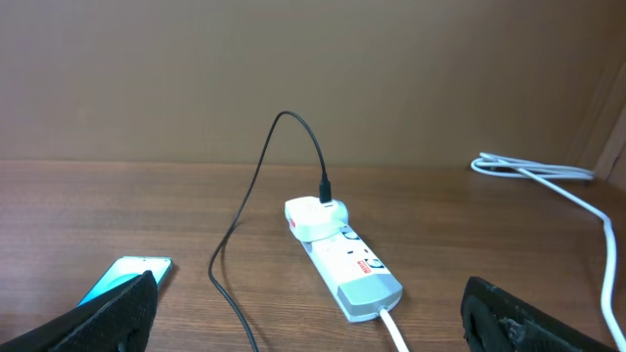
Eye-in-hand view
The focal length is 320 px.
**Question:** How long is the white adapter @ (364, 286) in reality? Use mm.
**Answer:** 159 mm.

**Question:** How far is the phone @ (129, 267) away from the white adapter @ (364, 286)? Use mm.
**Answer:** 263 mm.

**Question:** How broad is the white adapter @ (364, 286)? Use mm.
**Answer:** 66 mm.

